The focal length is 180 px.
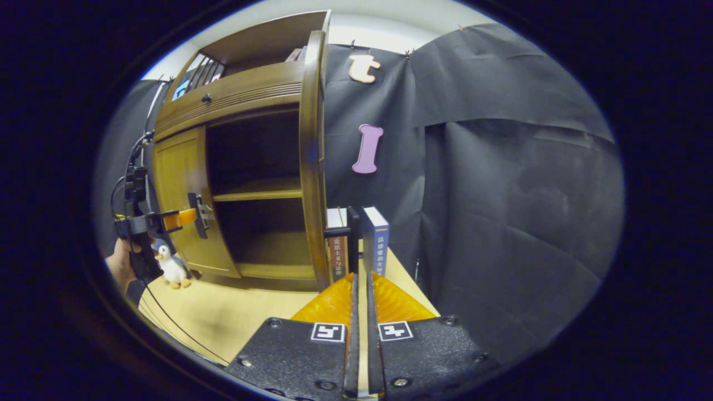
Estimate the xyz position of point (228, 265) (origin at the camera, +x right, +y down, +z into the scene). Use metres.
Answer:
(-0.404, 0.218, 0.423)

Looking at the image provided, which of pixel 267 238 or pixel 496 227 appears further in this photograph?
pixel 267 238

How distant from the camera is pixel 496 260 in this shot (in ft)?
1.54

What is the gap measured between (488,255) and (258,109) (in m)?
0.86

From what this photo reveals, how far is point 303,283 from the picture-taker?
581 mm

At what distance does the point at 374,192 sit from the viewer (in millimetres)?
1082

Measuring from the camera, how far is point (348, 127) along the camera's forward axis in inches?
36.52

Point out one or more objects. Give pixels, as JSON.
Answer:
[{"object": "plush", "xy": [170, 267]}]

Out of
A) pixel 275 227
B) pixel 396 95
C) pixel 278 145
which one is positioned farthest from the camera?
pixel 396 95

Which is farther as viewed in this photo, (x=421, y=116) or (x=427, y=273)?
(x=427, y=273)

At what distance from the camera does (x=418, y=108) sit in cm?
87.5

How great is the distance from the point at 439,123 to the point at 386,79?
500 mm

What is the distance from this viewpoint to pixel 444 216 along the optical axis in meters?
0.84

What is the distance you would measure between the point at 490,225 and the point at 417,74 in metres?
1.04

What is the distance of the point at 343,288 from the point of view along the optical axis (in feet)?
0.38

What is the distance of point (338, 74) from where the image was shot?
0.81 meters

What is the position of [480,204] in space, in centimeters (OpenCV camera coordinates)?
(45.5, 0.0, 54.8)

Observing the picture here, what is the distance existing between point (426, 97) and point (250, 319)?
134.5 cm
